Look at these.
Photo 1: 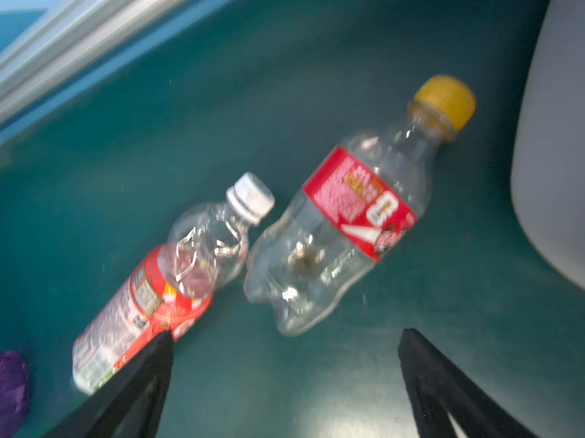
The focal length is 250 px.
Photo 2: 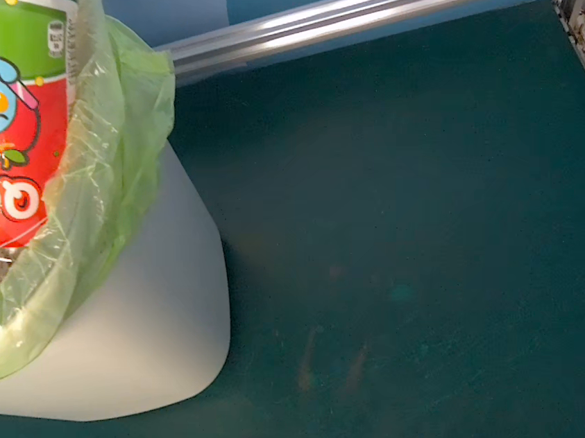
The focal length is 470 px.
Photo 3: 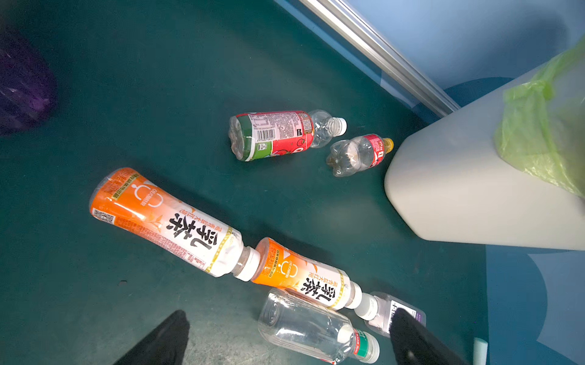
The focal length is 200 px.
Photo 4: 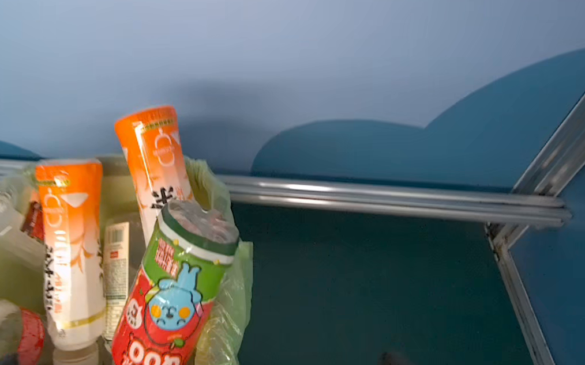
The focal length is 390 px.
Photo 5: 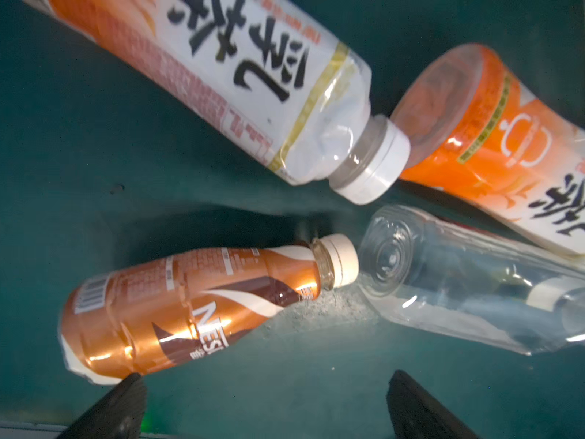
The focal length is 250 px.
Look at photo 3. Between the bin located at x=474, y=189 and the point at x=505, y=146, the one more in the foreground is the point at x=505, y=146.
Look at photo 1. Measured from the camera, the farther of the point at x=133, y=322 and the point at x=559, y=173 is the point at x=133, y=322.
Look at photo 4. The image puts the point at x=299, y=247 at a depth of 674 mm.
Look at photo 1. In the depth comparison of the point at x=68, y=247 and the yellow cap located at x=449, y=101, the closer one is the yellow cap located at x=449, y=101.
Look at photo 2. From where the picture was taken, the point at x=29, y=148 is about 210 mm away.
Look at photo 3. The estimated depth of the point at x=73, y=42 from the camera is 248 mm.
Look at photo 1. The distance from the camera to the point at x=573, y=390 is 142 mm.
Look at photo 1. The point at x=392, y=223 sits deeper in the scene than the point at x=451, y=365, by 48 mm.
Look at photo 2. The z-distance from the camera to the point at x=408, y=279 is 462 mm.
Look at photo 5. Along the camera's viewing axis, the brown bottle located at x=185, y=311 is 116 mm out.
